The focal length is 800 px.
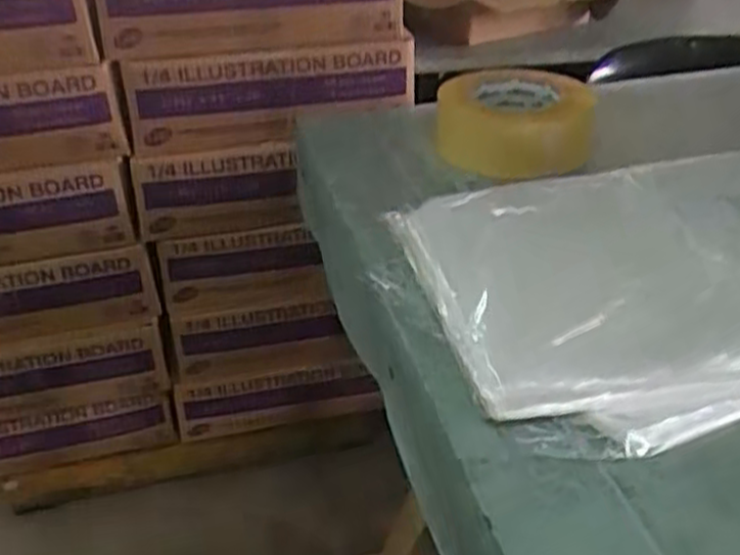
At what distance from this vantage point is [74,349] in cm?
129.5

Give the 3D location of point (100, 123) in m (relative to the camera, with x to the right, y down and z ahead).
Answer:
(-0.401, -0.230, 1.186)

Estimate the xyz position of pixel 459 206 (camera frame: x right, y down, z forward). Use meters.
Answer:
(0.066, -0.052, 0.592)

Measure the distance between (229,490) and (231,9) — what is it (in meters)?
0.88

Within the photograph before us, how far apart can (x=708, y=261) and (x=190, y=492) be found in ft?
4.12

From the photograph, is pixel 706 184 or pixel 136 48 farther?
pixel 136 48

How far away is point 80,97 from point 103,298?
31.8 centimetres

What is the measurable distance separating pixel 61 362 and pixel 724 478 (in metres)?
1.13

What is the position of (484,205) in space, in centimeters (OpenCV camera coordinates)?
(8.5, -5.3, 59.1)

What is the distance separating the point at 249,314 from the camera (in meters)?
1.37

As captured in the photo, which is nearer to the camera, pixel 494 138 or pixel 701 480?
pixel 701 480

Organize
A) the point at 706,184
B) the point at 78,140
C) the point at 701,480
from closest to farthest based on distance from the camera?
the point at 701,480 < the point at 706,184 < the point at 78,140

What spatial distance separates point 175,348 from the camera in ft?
4.40

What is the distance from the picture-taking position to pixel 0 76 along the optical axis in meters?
1.15

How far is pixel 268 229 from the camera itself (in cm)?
134.5

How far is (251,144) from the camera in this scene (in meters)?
1.29

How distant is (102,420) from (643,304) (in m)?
1.14

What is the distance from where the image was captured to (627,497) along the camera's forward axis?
15.18 inches

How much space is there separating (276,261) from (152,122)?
1.008 feet

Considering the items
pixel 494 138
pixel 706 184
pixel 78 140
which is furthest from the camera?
pixel 78 140

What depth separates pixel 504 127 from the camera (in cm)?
71.2

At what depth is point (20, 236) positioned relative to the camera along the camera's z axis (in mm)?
1221

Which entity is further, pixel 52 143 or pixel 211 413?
pixel 211 413
